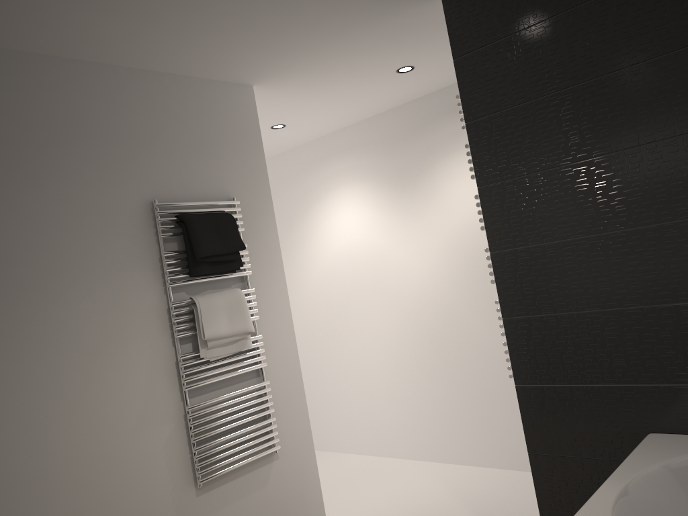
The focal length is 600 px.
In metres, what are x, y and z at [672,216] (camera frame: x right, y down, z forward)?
(1.12, -0.08, 2.04)

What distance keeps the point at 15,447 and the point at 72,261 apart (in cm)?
71

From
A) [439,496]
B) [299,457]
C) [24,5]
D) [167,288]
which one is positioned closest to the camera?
[24,5]

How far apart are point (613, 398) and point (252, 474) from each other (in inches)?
65.3

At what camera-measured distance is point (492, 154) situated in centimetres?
247

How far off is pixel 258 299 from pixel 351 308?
170 cm

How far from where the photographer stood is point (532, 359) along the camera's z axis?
2.41 m

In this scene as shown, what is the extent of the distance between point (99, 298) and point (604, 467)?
2096 millimetres

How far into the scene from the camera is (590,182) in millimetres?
2210

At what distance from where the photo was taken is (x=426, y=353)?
4.22 meters

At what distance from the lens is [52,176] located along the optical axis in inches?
94.4

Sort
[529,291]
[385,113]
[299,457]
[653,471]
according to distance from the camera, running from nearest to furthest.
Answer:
[653,471] < [529,291] < [299,457] < [385,113]

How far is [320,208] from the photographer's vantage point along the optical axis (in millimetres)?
4810

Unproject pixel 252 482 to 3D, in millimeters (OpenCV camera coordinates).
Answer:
(-435, 1163, 2843)

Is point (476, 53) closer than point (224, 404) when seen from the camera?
Yes

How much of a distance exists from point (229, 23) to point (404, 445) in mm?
3235

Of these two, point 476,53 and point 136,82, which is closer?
point 476,53

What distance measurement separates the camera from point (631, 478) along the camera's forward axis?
5.84ft

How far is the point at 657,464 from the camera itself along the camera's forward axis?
1.84 m

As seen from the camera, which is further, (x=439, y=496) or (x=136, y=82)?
(x=439, y=496)

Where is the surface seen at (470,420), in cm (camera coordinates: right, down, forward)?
(85, 123, 401)

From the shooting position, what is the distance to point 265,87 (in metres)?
3.34

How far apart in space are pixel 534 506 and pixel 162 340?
2.19 m
